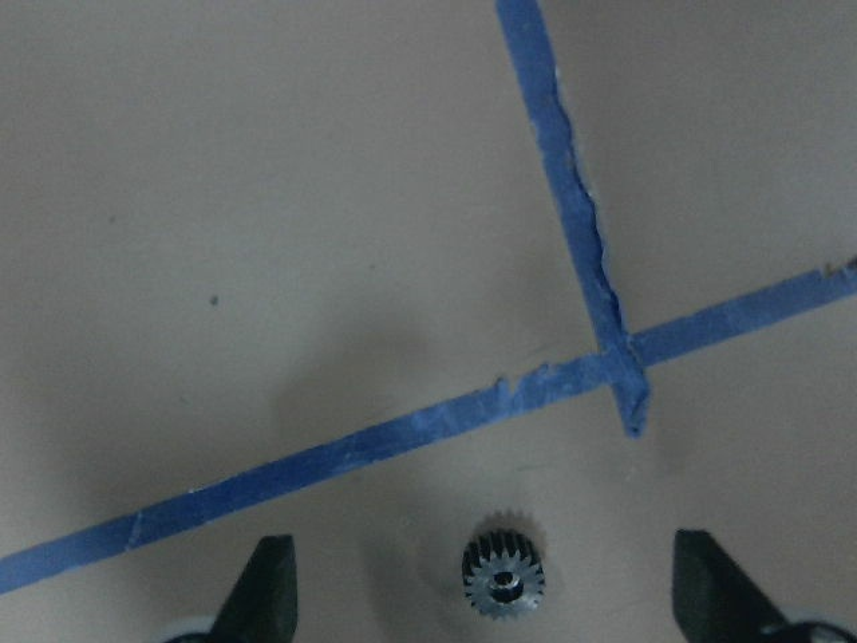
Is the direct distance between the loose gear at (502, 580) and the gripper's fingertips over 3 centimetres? no
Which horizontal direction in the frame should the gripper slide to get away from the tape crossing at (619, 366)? left
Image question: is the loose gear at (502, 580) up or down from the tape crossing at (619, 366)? down
